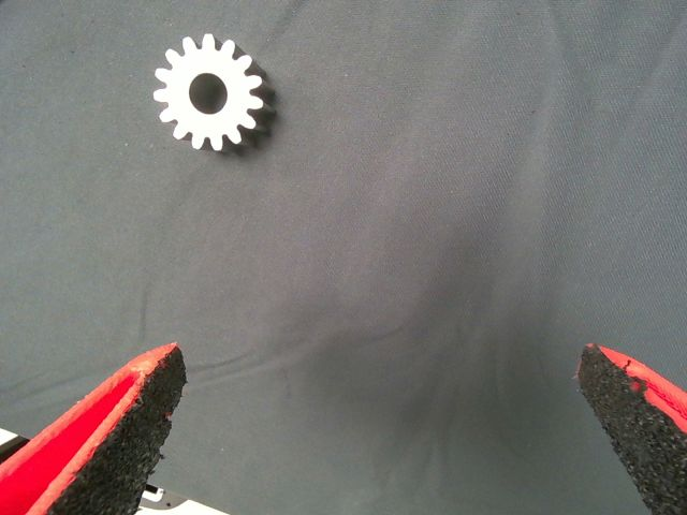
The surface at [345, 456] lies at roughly 21.5 centimetres from the camera.
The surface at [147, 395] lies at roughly 8.1 centimetres from the camera.
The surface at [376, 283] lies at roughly 19.4 centimetres from the camera.
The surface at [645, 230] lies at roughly 18.6 centimetres from the camera.
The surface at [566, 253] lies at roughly 18.9 centimetres from the camera.
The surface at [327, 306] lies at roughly 19.7 centimetres from the camera.
